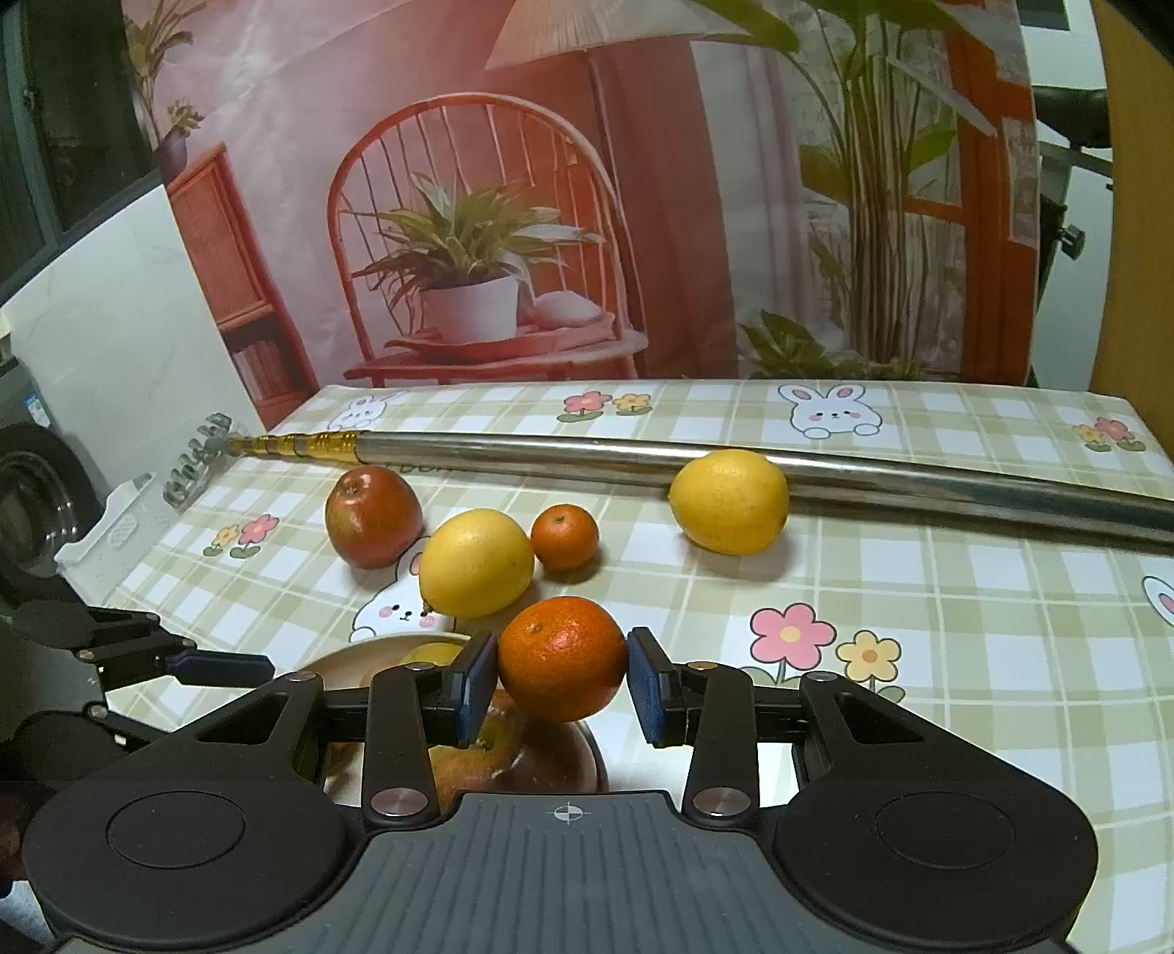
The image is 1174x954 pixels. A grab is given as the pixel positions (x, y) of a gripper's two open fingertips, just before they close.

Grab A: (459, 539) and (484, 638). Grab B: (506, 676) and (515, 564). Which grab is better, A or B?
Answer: A

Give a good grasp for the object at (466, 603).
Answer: [[408, 611], [542, 542]]

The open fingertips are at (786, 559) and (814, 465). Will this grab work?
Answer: No

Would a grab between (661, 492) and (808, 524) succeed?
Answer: Yes

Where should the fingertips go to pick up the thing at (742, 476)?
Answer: [[663, 503], [798, 525]]

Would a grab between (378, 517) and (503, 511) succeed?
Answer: No

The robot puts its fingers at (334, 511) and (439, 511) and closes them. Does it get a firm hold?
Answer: Yes

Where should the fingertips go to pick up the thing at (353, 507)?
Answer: [[324, 564], [424, 485]]

